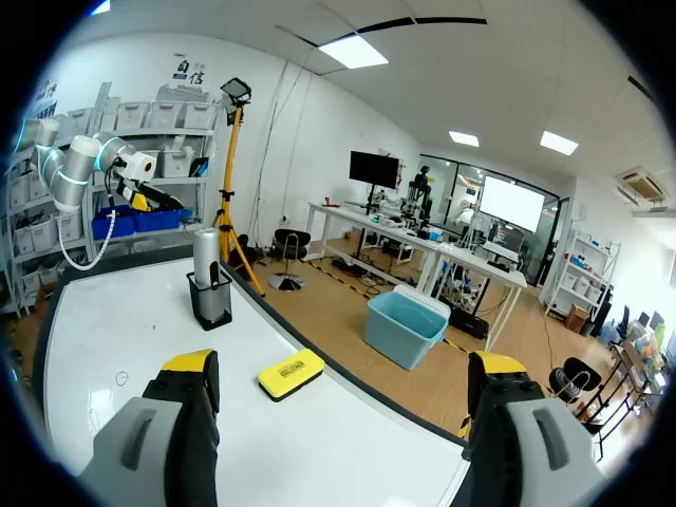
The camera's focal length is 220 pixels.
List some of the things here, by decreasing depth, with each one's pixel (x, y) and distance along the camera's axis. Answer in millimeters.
1. black monitor: [374, 169]; 2388 mm
2. light blue plastic bin: [399, 327]; 1337 mm
3. white storage bin: [199, 115]; 1285 mm
4. white desk: [514, 280]; 1273 mm
5. black mesh pen holder: [211, 305]; 359 mm
6. yellow whiteboard eraser: [279, 380]; 285 mm

